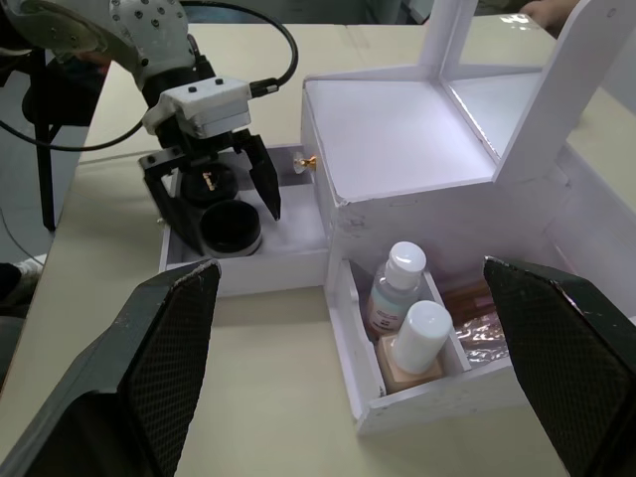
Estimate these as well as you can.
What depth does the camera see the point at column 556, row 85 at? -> roughly 21 cm
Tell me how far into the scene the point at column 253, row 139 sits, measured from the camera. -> roughly 33 cm
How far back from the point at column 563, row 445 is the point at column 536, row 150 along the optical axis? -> roughly 18 cm
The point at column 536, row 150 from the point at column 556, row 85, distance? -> roughly 5 cm
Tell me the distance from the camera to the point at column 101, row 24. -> roughly 27 cm
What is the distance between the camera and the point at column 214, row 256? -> roughly 34 cm
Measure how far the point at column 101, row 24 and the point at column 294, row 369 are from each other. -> roughly 29 cm
